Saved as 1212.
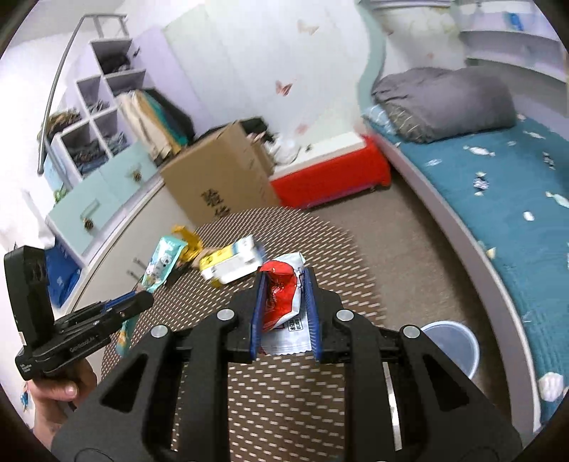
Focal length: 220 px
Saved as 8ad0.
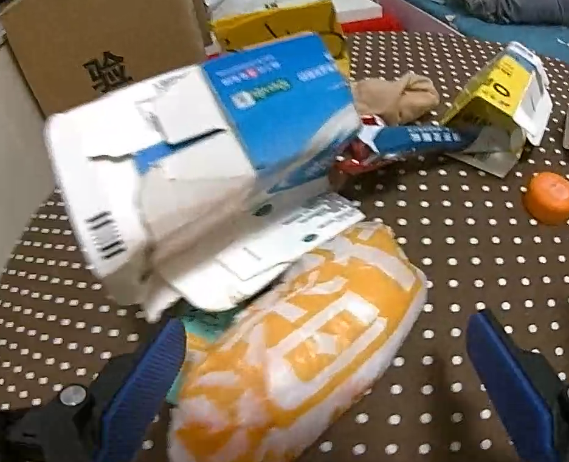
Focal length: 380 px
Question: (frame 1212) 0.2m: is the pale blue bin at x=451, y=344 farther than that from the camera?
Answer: yes

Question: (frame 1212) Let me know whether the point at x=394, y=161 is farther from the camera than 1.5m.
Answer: no

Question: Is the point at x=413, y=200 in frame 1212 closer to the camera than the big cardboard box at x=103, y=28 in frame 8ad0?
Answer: no

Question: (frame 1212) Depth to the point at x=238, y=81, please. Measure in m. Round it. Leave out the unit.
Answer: 1.36

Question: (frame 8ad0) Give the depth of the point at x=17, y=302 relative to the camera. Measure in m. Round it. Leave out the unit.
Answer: 0.18

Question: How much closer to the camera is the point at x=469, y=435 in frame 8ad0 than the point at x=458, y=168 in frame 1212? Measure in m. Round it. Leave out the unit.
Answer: 0.57

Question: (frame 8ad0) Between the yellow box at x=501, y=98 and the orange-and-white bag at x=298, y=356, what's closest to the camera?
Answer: orange-and-white bag

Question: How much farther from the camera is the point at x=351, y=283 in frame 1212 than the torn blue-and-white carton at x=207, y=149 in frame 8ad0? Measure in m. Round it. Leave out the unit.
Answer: 0.13

